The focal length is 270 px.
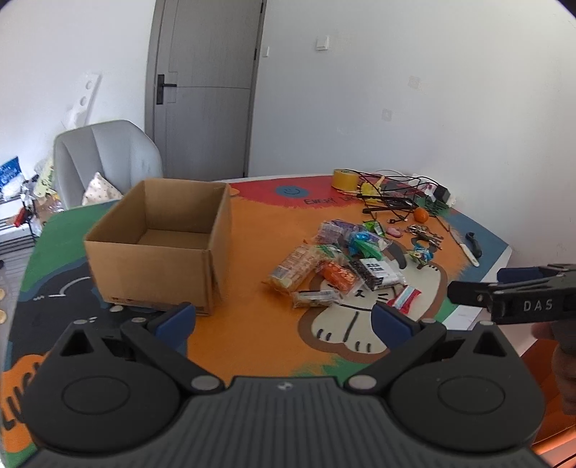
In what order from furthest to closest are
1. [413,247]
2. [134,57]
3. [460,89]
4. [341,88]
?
[134,57] → [341,88] → [460,89] → [413,247]

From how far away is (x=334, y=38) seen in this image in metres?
1.117

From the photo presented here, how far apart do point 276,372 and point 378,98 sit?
3.814 feet

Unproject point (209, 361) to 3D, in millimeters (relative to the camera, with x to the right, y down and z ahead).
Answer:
(-79, 128, 255)

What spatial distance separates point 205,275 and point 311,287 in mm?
168

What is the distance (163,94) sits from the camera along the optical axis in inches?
62.88

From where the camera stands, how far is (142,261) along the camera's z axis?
9.97 inches

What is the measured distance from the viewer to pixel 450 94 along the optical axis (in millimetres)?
728

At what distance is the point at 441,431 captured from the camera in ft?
0.123

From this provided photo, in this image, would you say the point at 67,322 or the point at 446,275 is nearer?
the point at 67,322

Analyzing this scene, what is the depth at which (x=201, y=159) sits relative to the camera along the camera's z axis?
6.686 feet

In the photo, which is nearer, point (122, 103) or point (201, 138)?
point (122, 103)

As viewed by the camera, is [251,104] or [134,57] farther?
[251,104]

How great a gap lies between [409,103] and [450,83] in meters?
0.209

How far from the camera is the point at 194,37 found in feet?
4.814

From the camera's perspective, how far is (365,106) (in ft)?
3.573

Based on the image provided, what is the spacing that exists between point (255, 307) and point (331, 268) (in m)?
0.129

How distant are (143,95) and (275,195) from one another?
5.216 ft

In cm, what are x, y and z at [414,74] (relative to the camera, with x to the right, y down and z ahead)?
(52.3, -66.5, 82.5)

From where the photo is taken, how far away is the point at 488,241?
62.7 centimetres

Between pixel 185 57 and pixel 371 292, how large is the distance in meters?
2.009

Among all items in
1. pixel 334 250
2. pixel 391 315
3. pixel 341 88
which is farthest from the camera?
pixel 341 88

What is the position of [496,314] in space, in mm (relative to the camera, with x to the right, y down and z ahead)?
(136, 47, 127)
